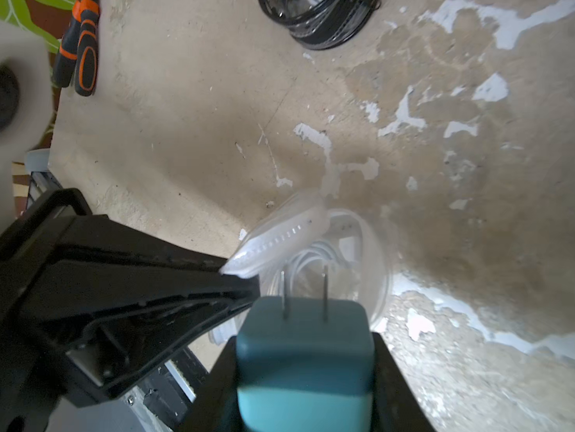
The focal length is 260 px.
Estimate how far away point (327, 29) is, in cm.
16.9
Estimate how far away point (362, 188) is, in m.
0.175
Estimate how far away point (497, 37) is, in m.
0.139
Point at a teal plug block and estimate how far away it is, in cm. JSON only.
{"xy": [301, 374], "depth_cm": 7.6}
